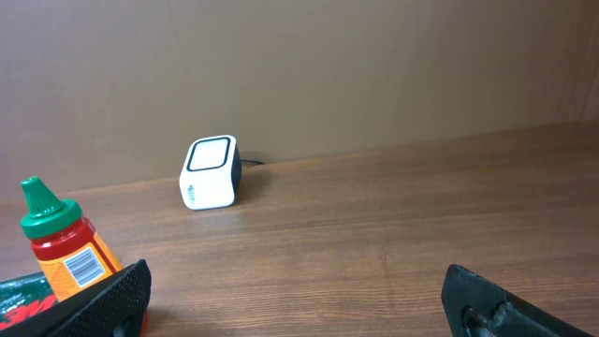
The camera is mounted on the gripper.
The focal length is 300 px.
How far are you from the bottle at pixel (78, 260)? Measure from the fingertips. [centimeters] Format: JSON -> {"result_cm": 13.7}
